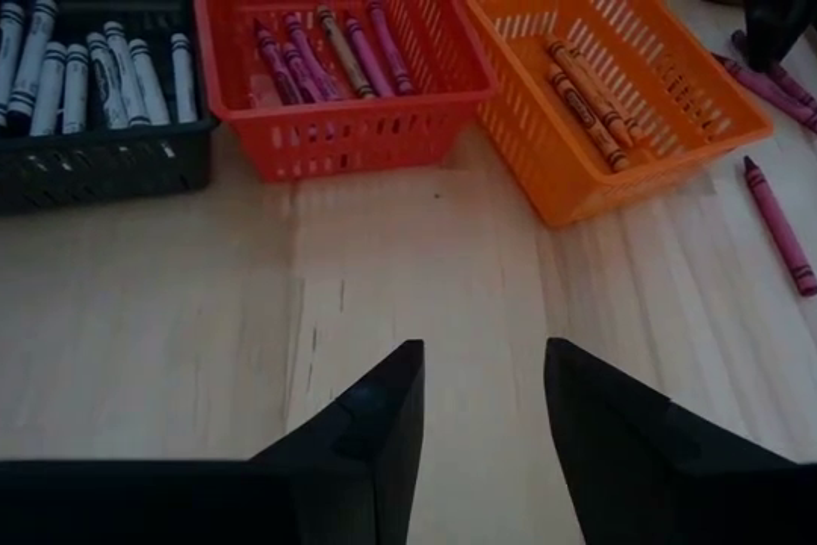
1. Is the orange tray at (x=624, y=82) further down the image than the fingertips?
no
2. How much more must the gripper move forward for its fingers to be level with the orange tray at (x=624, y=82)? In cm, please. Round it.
approx. 22 cm
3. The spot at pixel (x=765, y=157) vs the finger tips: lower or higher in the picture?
higher
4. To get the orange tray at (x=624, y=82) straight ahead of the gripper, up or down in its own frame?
up
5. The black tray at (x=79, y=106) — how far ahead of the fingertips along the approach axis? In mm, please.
approx. 135 mm
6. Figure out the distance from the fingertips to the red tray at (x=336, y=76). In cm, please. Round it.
approx. 21 cm
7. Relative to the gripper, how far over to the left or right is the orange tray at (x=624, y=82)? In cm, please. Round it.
10 cm to the right
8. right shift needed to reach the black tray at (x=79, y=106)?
no
